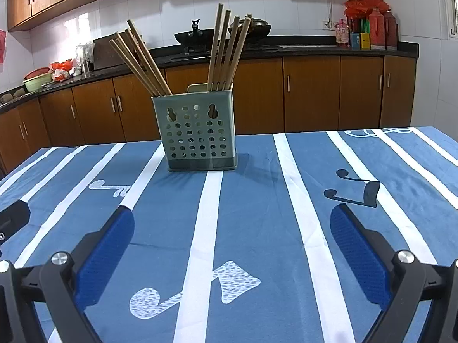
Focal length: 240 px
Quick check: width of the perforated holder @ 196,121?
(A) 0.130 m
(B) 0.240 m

A

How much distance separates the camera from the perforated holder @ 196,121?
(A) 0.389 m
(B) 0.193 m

A

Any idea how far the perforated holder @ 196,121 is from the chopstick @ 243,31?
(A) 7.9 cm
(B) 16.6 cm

B

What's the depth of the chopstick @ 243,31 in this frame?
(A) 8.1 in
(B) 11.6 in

B

